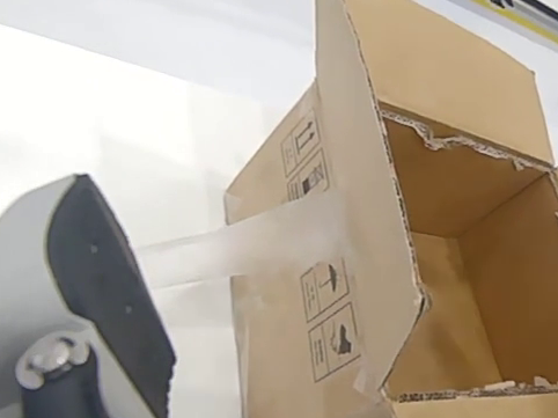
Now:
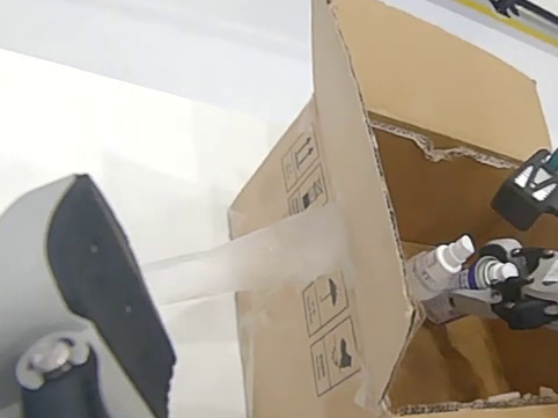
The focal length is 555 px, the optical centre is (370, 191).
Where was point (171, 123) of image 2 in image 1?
[168, 104]
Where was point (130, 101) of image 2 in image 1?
[126, 80]
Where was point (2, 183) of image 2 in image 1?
out of view
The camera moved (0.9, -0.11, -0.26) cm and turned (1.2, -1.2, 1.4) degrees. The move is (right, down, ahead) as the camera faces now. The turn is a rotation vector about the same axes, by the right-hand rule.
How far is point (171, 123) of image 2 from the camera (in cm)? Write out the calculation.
Match in image 1: (168, 104)
Lens distortion: small
Without the rotation = (168, 104) rotated by (-1.2, 1.2, -1.4) degrees = (180, 121)
Disparity in x = 180 − 171 = 9 px, too small to triangulate
Estimated depth ≈ 54.0 cm
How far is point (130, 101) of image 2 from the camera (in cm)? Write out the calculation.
Match in image 1: (126, 80)
Lens distortion: small
Without the rotation = (126, 80) rotated by (-1.2, 1.2, -1.4) degrees = (138, 99)
Disparity in x = 138 − 130 = 8 px, too small to triangulate
Estimated depth ≈ 52.5 cm
